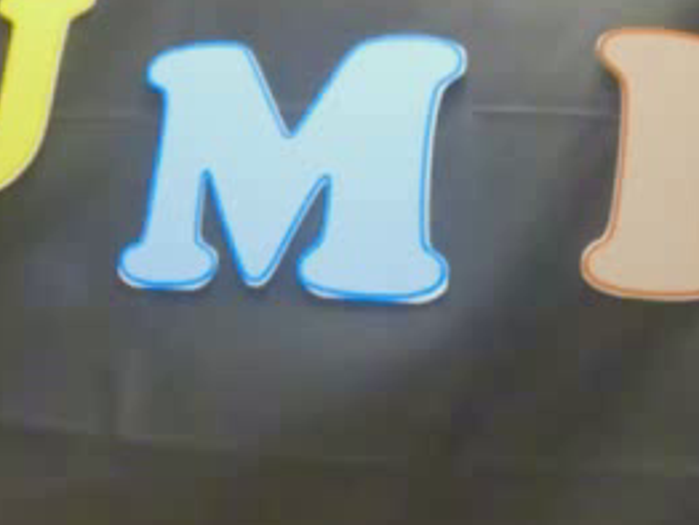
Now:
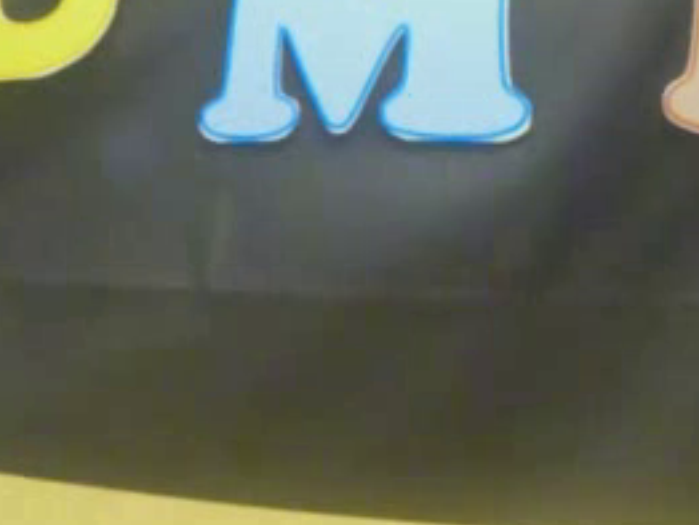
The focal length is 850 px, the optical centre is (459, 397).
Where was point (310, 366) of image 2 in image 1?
[217, 520]
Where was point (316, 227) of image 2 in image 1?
[229, 381]
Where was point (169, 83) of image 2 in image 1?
[92, 220]
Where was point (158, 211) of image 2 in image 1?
[73, 353]
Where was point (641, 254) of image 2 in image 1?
[553, 417]
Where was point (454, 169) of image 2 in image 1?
[370, 328]
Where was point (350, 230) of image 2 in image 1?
[263, 386]
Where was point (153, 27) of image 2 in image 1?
[79, 160]
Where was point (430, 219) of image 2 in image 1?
[343, 379]
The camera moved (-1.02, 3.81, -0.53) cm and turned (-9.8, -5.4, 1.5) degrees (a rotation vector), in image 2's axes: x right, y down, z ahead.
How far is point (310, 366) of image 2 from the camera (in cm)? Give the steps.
Match in image 1: (217, 520)
Lens distortion: too large to triangulate
Depth by eye ≈ 85.8 cm
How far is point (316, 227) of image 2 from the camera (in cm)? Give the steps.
Match in image 1: (229, 381)
Lens distortion: too large to triangulate
Depth by eye ≈ 82.1 cm
